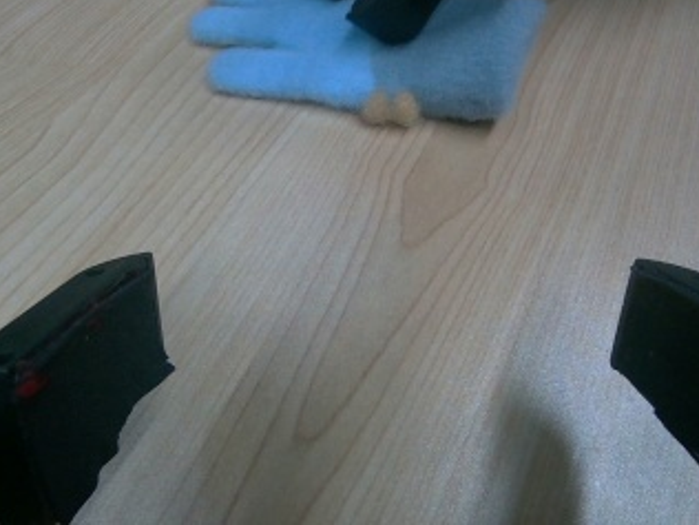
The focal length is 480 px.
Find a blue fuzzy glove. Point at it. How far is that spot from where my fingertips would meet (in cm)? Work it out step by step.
Where the fingertips would meet: pixel (383, 291), depth ≈ 11.4 cm
Blue fuzzy glove: pixel (299, 56), depth ≈ 16.8 cm
Ahead = object depth - fingertip depth = 16.8 - 11.4 = 5.4 cm
Right of the fingertips ≈ -2.5 cm
Down from the fingertips ≈ -7.9 cm
Total distance = √(ahead² + right² + down²) = √(5.4² + (-2.5)² + (-7.9)²) = 9.9 cm
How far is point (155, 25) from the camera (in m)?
0.20
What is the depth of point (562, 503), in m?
0.10
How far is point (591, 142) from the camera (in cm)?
15.4
